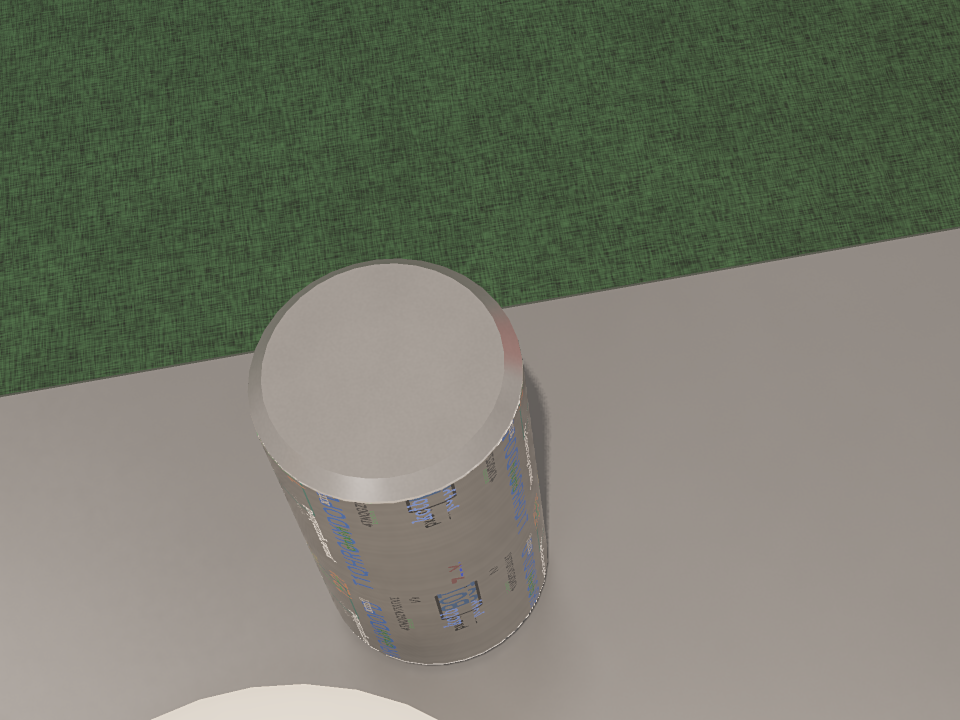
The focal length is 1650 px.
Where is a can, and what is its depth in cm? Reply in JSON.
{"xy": [406, 455], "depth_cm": 37.9}
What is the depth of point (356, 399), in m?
0.387
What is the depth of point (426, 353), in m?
0.391
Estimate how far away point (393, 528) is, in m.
0.391
